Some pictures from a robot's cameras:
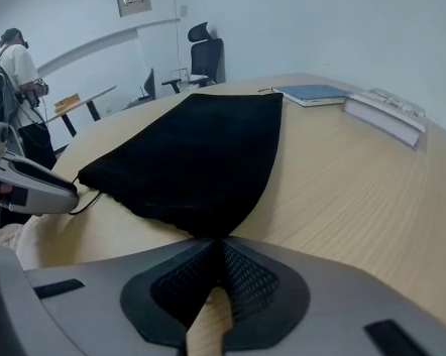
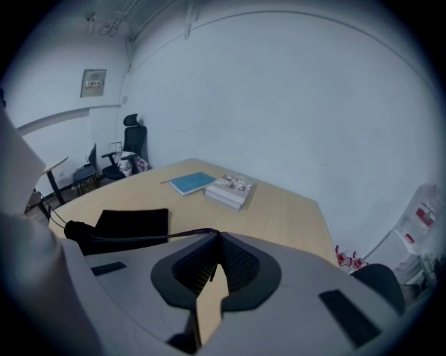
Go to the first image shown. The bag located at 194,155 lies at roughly 0.179 m from the camera.
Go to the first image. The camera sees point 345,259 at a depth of 0.091 m.
